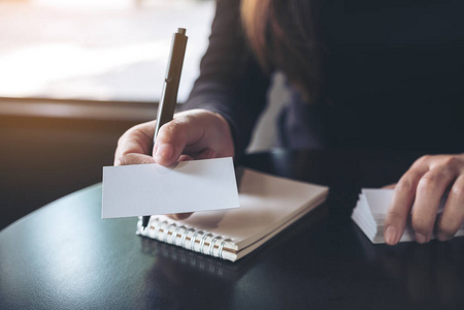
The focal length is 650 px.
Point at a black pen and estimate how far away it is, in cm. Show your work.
Pixel: (169, 88)
Edges: (142, 226), (181, 28)
Span in pixels = √((181 - 142)² + (226 - 28)²) = 202 px
Actual span ≈ 14.5 cm
Distance = focal length · actual span / span in pixels = 650 · 14.5 / 202 = 46.7 cm
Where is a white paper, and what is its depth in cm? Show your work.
Pixel: (169, 188)
Edges: (103, 193), (236, 183)
Span in pixels = √((236 - 103)² + (193 - 183)²) = 133 px
Actual span ≈ 8.6 cm
Distance = focal length · actual span / span in pixels = 650 · 8.6 / 133 = 42.0 cm
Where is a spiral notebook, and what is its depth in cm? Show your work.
Pixel: (243, 220)
Edges: (140, 235), (326, 189)
Span in pixels = √((326 - 140)² + (235 - 189)²) = 192 px
Actual span ≈ 14.2 cm
Distance = focal length · actual span / span in pixels = 650 · 14.2 / 192 = 48.1 cm
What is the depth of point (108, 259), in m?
0.459
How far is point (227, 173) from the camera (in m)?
0.423
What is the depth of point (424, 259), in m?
0.448
